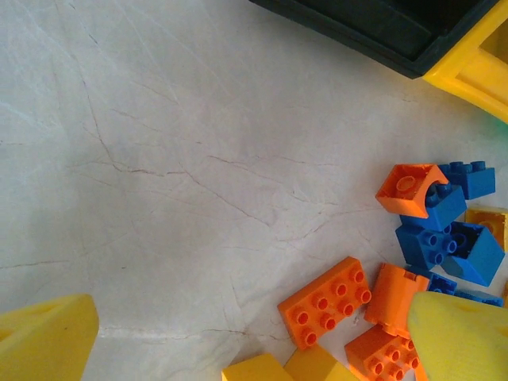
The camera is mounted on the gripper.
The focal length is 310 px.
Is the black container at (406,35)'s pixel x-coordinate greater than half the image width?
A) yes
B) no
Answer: A
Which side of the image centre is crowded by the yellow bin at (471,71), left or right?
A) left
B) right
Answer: B
